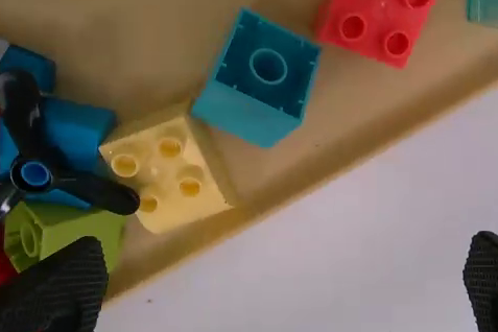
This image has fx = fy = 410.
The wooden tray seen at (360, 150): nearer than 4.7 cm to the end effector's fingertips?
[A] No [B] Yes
A
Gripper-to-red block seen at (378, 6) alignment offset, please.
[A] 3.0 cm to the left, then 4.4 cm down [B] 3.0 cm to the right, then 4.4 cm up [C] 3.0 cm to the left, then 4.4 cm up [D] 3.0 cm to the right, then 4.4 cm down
B
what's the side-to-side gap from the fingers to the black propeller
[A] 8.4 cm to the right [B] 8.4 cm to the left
B
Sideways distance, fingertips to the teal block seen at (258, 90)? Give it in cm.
0.9 cm to the left
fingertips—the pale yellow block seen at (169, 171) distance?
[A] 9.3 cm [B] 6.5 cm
B
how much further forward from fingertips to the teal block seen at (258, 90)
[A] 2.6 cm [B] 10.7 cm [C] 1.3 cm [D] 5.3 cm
D
